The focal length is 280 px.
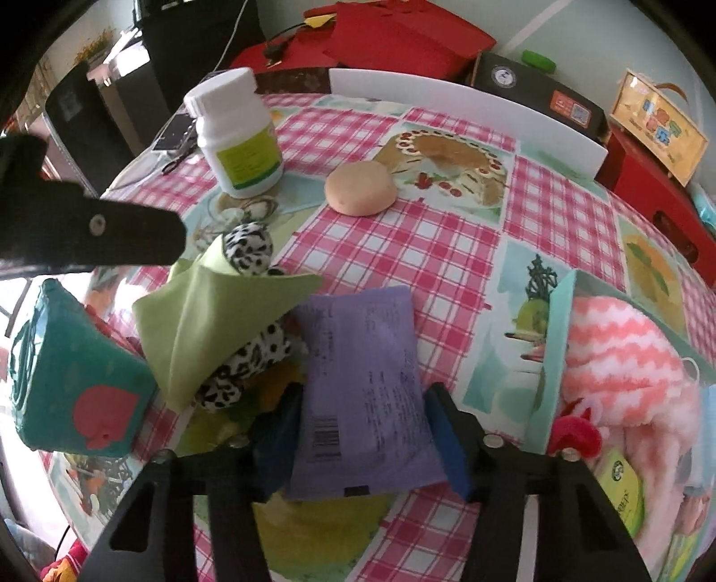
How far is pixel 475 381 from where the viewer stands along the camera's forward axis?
12.2 cm

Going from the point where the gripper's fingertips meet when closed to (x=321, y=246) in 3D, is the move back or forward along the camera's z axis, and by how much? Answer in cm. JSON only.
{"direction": "forward", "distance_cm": 3.3}

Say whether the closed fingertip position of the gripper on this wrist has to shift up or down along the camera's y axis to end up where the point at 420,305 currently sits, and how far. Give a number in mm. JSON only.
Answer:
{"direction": "up", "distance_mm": 42}

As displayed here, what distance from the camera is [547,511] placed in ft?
0.158

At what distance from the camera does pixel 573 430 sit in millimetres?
74

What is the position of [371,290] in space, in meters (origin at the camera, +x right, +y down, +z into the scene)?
(0.004, -0.012, 0.134)

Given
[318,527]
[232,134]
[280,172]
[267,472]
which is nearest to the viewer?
[267,472]

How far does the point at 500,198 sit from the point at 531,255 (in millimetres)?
55

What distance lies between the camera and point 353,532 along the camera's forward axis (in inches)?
3.70

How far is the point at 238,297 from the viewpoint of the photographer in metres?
0.080

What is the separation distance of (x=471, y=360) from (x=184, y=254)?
201mm

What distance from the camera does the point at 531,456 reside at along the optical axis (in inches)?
2.59

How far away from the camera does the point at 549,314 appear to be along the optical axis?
131 millimetres

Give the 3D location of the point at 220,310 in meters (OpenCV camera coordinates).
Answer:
(-0.045, -0.002, 0.078)

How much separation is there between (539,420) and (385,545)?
0.088 m

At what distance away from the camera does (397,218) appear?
0.562 ft

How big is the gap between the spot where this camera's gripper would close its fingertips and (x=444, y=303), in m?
0.061

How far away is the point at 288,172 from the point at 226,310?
172 millimetres

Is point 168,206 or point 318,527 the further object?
point 168,206

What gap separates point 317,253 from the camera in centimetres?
16.0

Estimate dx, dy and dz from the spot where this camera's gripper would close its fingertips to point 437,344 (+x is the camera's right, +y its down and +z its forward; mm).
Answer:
(36, -23, 2)

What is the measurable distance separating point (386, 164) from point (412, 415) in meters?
0.187

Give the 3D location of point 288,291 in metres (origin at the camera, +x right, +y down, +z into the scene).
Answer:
(-0.024, -0.008, 0.088)

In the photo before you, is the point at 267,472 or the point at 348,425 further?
the point at 348,425

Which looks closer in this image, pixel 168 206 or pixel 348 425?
pixel 348 425

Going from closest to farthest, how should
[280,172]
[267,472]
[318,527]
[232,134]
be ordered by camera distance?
[267,472] → [318,527] → [232,134] → [280,172]

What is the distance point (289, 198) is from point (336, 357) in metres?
0.136
